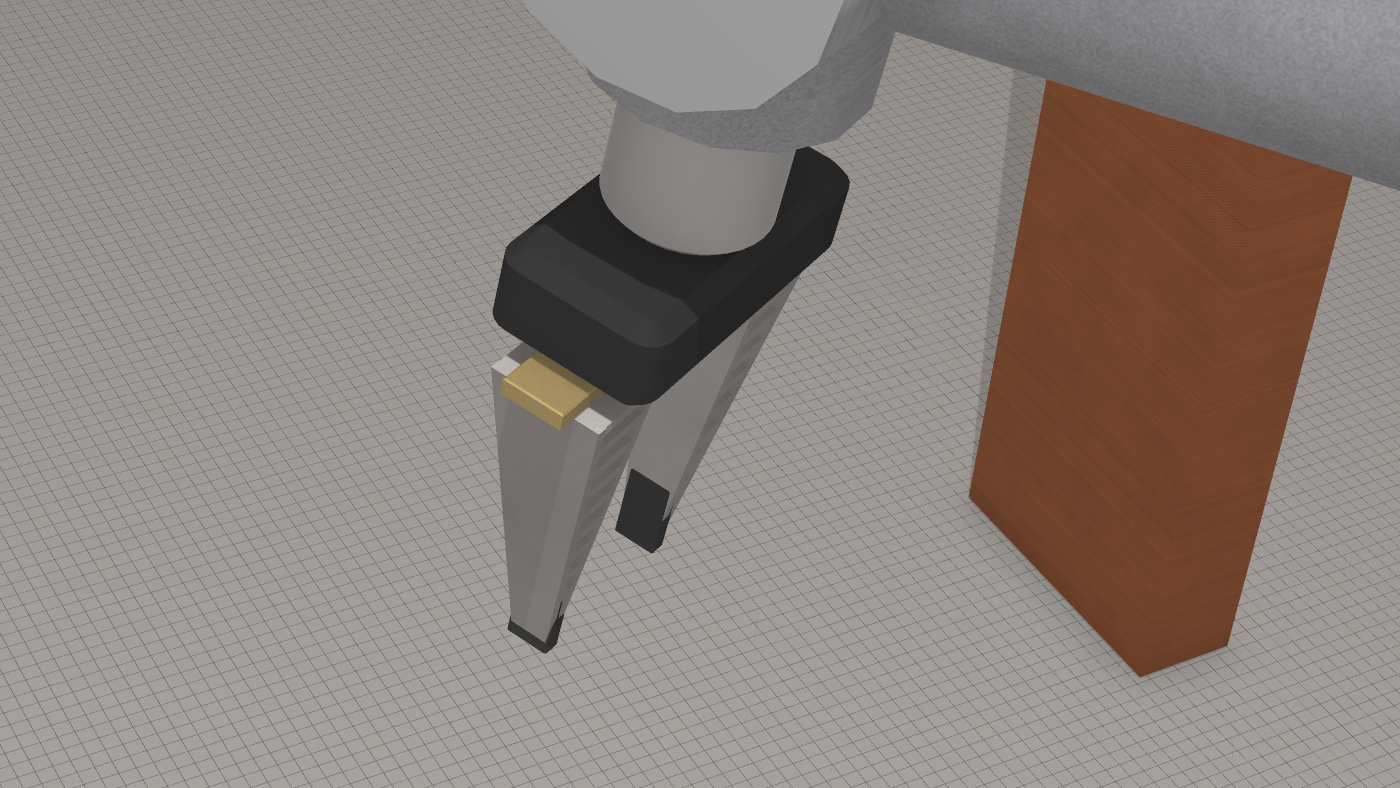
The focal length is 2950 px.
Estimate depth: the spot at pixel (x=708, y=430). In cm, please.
87

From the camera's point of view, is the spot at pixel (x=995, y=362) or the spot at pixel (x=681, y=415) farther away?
spot at pixel (x=995, y=362)

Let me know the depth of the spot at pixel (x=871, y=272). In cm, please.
287

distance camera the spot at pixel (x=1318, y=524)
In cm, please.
262

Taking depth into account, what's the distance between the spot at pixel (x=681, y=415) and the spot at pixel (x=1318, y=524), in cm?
185

